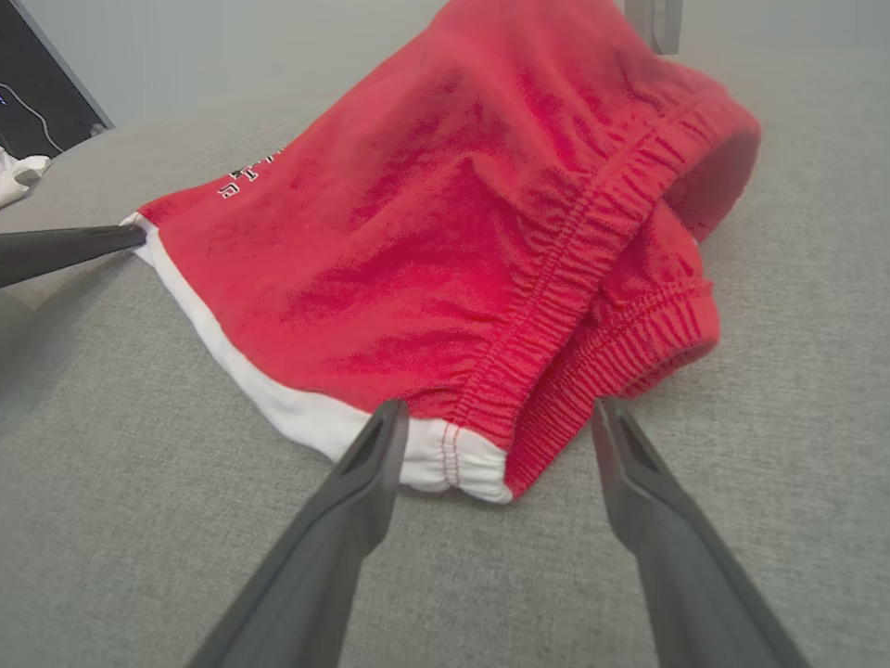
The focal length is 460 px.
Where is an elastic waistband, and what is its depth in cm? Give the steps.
Position in the image: (569, 279)
Opposite edges: (450, 420), (724, 91)
Apparent size = sqrt((724 - 450)^2 + (420 - 91)^2) = 428 px
Real size: about 12.1 cm
Depth = focal length * real size / apparent size = 460 * 12.1 / 428 = 13.0 cm
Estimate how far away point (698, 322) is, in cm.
11.4
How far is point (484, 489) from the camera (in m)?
0.130
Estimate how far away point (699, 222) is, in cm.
15.4
